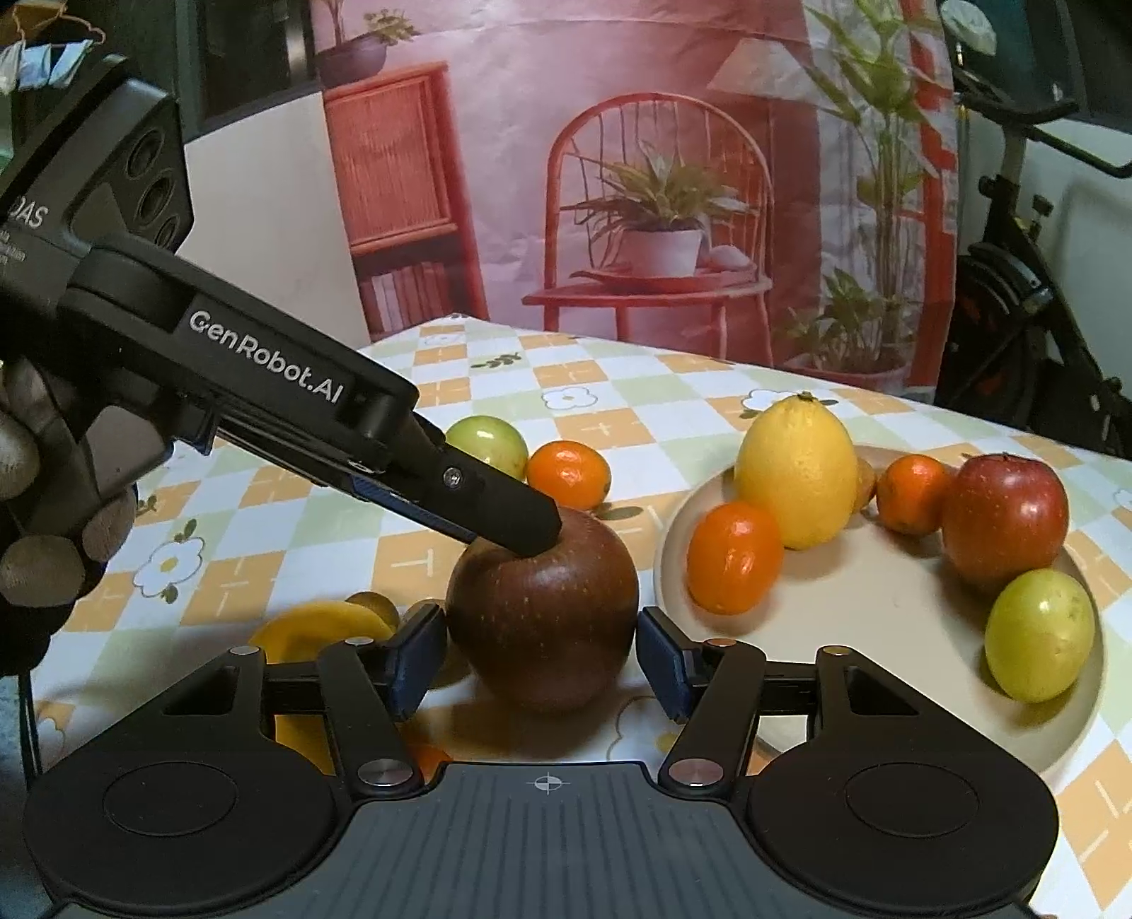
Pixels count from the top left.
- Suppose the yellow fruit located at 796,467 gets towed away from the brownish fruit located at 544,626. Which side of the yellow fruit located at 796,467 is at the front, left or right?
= right
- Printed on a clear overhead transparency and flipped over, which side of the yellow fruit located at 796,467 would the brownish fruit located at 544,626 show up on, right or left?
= right
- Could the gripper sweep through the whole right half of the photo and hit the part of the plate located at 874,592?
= yes
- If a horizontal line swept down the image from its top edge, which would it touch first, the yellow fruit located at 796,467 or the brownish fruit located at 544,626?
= the yellow fruit
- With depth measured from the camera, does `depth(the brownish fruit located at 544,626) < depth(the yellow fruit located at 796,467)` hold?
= yes
